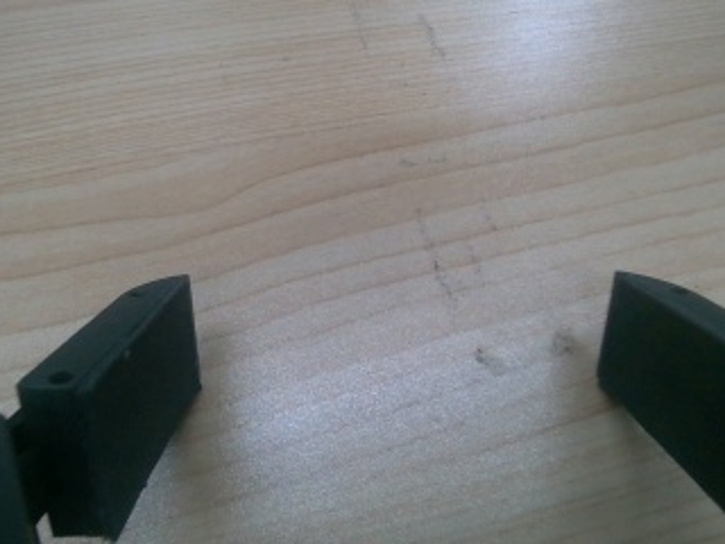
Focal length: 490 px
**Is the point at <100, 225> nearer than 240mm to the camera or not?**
Yes

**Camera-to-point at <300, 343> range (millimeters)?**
108

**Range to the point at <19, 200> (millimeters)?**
123

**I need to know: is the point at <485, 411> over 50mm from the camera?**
Yes

